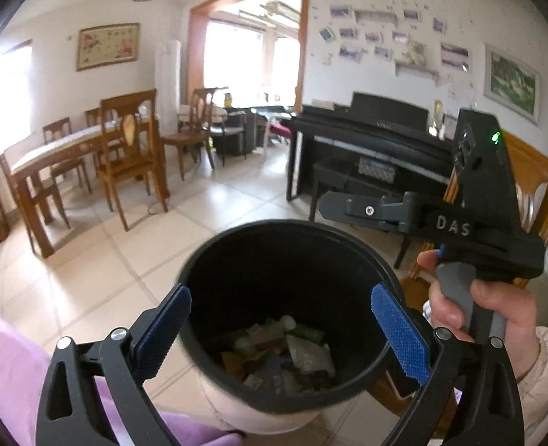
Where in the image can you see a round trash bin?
[241, 412]

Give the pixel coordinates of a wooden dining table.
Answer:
(48, 153)

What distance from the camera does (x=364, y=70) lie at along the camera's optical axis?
4.965 feet

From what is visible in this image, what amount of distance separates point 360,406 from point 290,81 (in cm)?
472.9

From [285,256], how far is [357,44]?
6.850 feet

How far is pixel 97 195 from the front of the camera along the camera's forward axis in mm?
1919

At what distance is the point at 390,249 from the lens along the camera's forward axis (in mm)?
1413

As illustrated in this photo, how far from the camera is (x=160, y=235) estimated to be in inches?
57.29

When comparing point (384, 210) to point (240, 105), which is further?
point (240, 105)

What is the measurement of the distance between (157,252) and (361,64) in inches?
85.94

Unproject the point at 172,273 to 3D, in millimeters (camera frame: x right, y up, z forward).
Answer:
(-580, -286, 1170)

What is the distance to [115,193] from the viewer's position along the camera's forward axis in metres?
1.35

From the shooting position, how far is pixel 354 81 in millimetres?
1604

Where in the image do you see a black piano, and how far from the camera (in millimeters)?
(372, 135), 1267 millimeters

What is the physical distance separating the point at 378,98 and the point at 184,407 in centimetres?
208.9

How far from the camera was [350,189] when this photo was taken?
127.0 centimetres

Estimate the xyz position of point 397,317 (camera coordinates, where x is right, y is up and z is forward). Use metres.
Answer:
(0.052, -0.040, 0.079)

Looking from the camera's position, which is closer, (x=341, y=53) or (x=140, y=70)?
(x=341, y=53)

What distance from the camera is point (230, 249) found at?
0.31m

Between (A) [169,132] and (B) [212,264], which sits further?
(A) [169,132]
